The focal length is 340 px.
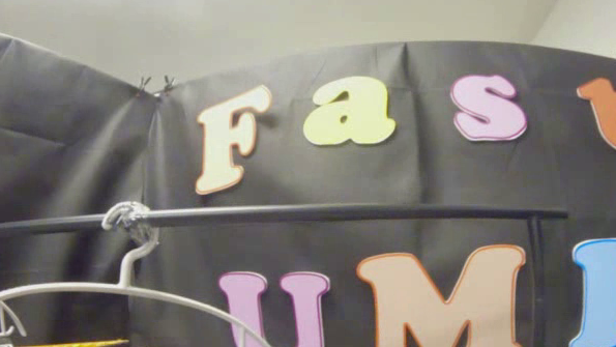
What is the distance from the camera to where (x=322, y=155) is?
0.852 m

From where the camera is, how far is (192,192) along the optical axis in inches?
37.88

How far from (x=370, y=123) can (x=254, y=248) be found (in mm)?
468

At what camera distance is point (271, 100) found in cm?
103.0

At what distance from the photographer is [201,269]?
823mm

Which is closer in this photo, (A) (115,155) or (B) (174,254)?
(B) (174,254)

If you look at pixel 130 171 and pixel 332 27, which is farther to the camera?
pixel 332 27

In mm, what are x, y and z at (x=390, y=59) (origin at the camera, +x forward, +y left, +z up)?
(973, -243, 423)

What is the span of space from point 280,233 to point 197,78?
0.908 m

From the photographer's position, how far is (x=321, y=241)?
28.53 inches

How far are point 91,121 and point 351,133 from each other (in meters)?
0.848

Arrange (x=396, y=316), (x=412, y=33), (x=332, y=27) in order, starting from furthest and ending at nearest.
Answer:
(x=332, y=27) > (x=412, y=33) > (x=396, y=316)

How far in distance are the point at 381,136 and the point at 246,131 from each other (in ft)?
1.328

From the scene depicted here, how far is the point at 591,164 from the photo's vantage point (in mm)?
593

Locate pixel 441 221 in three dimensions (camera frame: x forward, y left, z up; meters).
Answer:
(0.653, -0.284, -0.107)

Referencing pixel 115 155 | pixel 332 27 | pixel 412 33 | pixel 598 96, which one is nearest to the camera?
pixel 598 96

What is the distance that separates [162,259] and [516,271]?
0.937 metres

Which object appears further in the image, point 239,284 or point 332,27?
point 332,27

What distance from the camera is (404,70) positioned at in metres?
0.930

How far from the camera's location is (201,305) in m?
0.310

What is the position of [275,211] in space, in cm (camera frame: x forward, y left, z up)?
(32.1, 3.2, -4.2)

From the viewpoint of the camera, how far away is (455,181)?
70.1cm

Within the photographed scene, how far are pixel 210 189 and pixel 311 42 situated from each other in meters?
0.809
